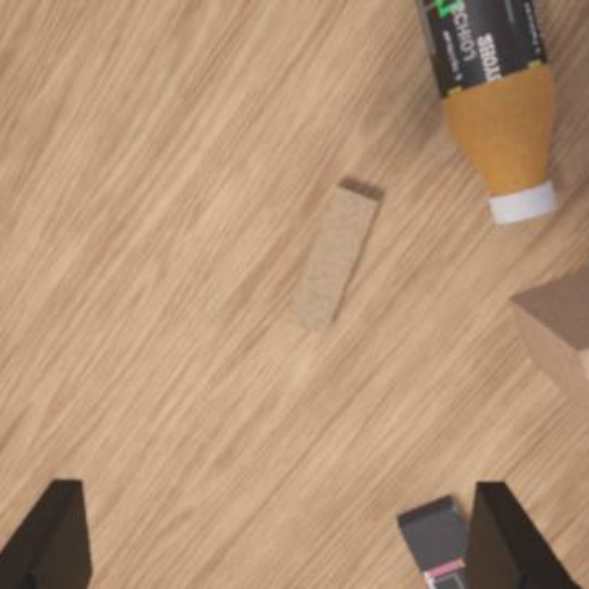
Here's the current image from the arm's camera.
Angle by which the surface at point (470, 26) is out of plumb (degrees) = 67
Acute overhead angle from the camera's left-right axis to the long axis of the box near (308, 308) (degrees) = 70
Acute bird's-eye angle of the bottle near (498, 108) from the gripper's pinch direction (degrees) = 72
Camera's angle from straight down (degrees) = 12
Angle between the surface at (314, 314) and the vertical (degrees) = 90
